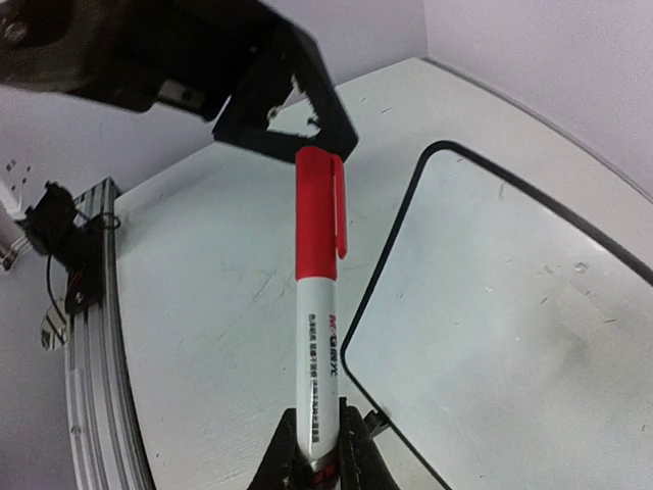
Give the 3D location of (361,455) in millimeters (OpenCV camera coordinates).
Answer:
(9, 46, 67)

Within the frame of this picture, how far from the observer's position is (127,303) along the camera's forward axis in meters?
0.438

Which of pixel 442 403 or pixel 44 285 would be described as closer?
pixel 442 403

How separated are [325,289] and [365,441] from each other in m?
0.039

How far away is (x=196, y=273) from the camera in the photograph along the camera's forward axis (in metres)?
0.441

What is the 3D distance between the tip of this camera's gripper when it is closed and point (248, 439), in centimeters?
25.0

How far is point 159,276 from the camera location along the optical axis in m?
0.455

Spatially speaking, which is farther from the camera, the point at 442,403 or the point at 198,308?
the point at 198,308

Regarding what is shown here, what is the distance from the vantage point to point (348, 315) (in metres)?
0.356

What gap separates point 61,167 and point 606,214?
2.923 ft

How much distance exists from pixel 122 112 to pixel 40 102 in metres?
0.162

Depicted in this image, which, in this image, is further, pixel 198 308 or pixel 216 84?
pixel 198 308

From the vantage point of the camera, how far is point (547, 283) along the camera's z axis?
155mm

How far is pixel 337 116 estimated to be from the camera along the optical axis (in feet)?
0.384

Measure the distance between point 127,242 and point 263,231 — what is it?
0.251 m

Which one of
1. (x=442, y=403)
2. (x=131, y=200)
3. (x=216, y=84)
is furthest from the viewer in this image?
(x=131, y=200)

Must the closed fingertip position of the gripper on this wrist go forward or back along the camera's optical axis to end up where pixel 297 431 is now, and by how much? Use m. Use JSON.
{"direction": "back", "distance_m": 0.017}

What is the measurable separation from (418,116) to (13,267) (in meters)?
0.872

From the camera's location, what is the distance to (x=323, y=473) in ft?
0.227

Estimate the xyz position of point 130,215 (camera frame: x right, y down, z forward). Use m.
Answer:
(-0.338, -0.056, 0.567)

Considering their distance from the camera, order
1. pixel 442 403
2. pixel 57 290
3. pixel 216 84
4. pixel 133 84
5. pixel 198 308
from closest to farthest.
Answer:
pixel 133 84 → pixel 216 84 → pixel 442 403 → pixel 198 308 → pixel 57 290

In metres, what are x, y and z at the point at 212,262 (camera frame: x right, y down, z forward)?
(-0.139, 0.021, 0.447)

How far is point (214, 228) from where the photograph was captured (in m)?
0.486

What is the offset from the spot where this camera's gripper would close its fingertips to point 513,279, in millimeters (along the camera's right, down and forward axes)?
(103, -34, 76)

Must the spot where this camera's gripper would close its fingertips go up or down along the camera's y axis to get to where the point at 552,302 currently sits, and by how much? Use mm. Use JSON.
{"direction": "up", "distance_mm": 22}

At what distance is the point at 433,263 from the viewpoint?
213mm

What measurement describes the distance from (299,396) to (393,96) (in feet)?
2.087
